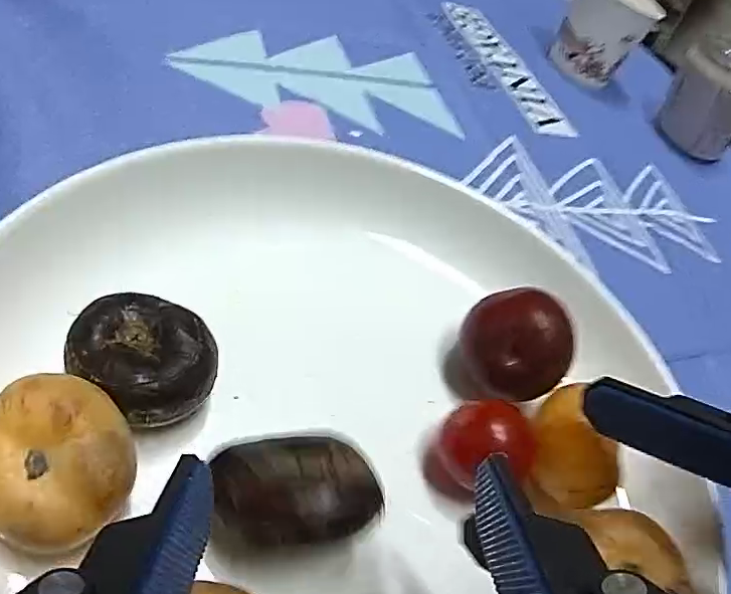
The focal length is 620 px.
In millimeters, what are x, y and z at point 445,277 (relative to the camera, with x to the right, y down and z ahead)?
(31, -7, 238)

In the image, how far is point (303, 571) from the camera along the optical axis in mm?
158

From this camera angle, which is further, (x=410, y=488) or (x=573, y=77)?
(x=573, y=77)

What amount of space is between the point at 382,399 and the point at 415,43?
0.285 metres

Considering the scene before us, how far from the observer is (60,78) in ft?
0.877

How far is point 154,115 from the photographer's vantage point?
27.0cm

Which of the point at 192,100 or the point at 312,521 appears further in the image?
the point at 192,100

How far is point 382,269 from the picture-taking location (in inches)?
9.14

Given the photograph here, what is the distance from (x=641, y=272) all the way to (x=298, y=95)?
0.205 m

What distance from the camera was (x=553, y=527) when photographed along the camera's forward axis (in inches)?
3.67

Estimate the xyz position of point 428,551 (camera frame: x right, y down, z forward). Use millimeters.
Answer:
(19, 76, 173)

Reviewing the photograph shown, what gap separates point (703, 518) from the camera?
0.181 meters

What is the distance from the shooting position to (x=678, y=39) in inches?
61.39

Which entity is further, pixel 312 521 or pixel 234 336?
pixel 234 336

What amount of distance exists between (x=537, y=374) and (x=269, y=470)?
9.9 centimetres

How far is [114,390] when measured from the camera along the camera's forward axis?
0.489 ft

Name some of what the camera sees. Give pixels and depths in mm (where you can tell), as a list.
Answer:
- dark ring-shaped fruit [143,359]
- can [706,116]: 403 mm
- dark brown fruit [296,489]: 129 mm
- paper cup [605,35]: 413 mm
- white plate [304,191]: 226 mm

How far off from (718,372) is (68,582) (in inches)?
12.03
